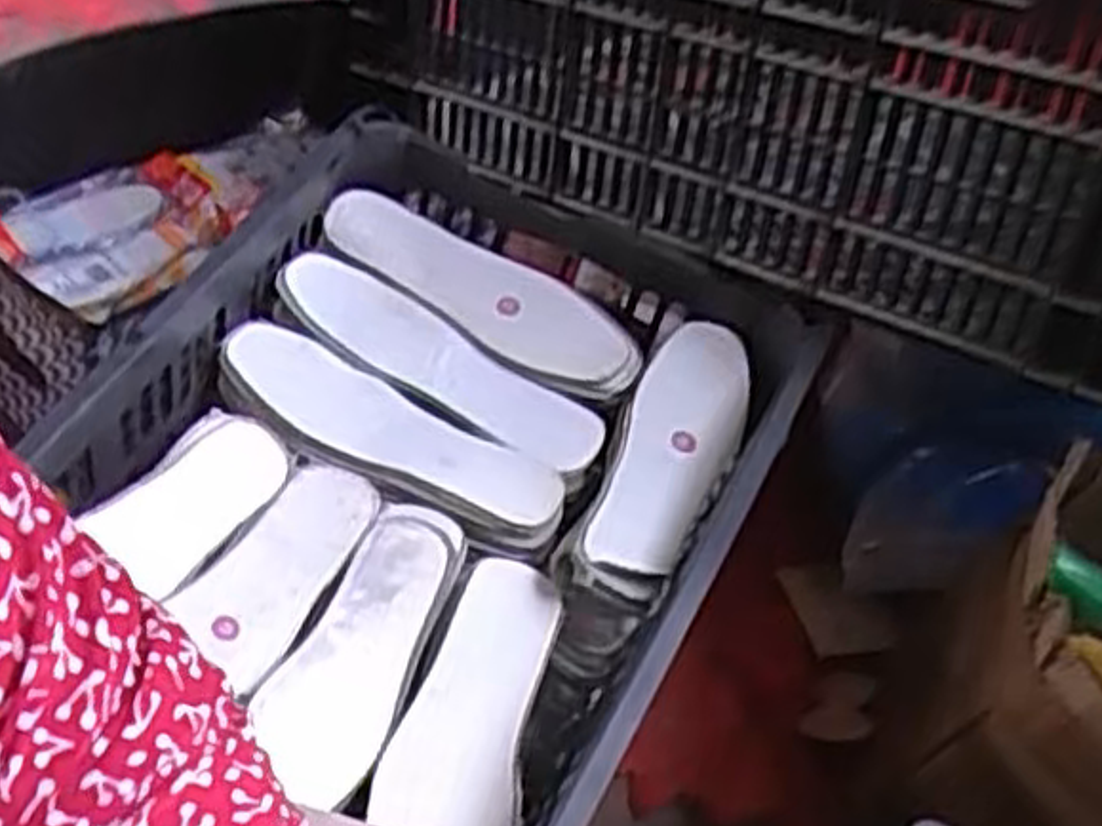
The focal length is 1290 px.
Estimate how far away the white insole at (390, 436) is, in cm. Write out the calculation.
Edge pixels: (221, 349), (555, 529)
Physical size ≈ 23.0 cm
Apparent size = √((555 - 221)² + (529 - 349)²) = 379 px
Depth = focal length · physical size / apparent size = 1290 · 23.0 / 379 = 78.3 cm
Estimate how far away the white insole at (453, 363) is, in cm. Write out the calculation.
Edge pixels: (279, 272), (599, 455)
Physical size ≈ 23.3 cm
Apparent size = √((599 - 279)² + (455 - 272)²) = 369 px
Depth = focal length · physical size / apparent size = 1290 · 23.3 / 369 = 81.5 cm
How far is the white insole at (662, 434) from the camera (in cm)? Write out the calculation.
Edge pixels: (723, 326), (625, 574)
Physical size ≈ 15.8 cm
Apparent size = √((723 - 625)² + (574 - 326)²) = 267 px
Depth = focal length · physical size / apparent size = 1290 · 15.8 / 267 = 76.3 cm
